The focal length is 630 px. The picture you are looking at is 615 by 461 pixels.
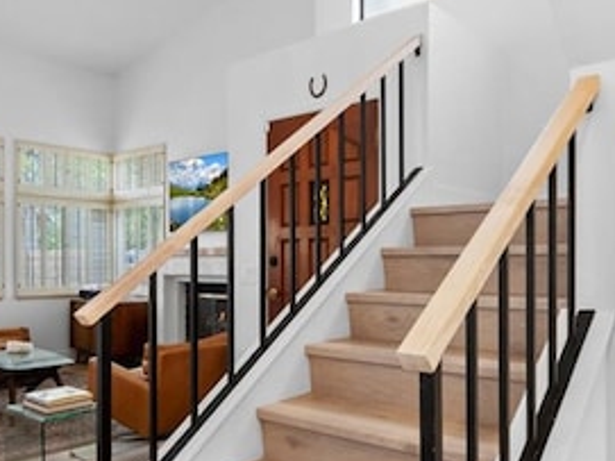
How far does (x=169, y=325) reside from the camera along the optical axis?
753 cm

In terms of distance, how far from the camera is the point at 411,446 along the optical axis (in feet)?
6.32

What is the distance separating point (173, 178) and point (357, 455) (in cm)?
611

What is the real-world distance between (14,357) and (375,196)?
3399mm

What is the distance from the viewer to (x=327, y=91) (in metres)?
4.06

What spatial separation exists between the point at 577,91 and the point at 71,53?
754 cm

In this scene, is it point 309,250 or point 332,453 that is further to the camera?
point 309,250

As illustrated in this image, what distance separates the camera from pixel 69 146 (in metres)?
8.44

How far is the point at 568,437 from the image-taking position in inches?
62.9

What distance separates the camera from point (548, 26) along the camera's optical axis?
3.99 meters

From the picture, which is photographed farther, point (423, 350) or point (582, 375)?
point (582, 375)

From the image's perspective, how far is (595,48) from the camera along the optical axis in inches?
78.6

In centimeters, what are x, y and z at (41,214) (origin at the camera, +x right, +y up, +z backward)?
(-321, 16, -816)

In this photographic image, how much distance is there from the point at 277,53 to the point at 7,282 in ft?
16.7

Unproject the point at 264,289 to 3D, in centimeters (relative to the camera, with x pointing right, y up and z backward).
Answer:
(-16, -24, -257)

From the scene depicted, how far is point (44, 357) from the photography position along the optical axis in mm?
5488

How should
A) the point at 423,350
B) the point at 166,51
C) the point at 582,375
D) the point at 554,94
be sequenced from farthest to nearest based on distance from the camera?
1. the point at 166,51
2. the point at 554,94
3. the point at 582,375
4. the point at 423,350

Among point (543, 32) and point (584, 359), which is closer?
point (584, 359)

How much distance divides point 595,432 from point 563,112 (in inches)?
36.9

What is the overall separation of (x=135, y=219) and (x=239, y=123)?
4.36 m

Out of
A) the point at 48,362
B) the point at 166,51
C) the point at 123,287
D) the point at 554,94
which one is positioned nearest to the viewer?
the point at 123,287

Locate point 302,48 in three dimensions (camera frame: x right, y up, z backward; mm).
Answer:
(-6, 1174, -4244)

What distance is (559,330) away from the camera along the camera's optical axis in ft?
6.19
